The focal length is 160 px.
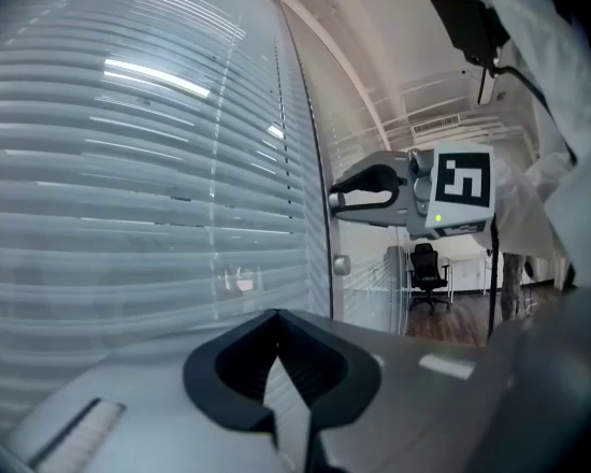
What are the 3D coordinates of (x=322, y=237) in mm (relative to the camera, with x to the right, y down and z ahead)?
(38, 1, 225)

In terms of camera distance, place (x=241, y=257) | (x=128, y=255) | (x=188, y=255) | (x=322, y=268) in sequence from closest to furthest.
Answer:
(x=128, y=255), (x=188, y=255), (x=241, y=257), (x=322, y=268)

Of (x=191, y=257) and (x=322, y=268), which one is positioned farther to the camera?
(x=322, y=268)

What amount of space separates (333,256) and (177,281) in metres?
0.201

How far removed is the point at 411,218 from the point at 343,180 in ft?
0.334

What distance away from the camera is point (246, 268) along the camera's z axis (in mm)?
129

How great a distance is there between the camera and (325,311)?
0.697ft

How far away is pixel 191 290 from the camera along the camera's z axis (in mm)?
90

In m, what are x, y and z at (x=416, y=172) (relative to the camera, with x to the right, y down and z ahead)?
(0.138, -0.071, 0.157)

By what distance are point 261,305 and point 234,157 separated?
5.36 inches

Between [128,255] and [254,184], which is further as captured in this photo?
[254,184]

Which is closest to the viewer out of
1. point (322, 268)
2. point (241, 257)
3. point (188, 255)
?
point (188, 255)

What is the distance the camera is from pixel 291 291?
0.167 meters

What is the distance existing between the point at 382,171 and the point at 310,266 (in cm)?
15.5

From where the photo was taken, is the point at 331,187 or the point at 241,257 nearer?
the point at 241,257

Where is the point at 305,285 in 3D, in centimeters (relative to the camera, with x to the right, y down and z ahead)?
(1.2, 5.7, 18.7)

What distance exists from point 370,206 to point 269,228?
0.132 meters

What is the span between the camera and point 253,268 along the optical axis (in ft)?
0.437

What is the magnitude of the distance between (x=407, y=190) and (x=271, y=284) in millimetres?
185

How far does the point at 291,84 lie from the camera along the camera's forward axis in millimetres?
225

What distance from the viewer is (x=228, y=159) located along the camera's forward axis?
124mm

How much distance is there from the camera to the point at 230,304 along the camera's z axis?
112 millimetres

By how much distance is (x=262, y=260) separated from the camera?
0.468 feet
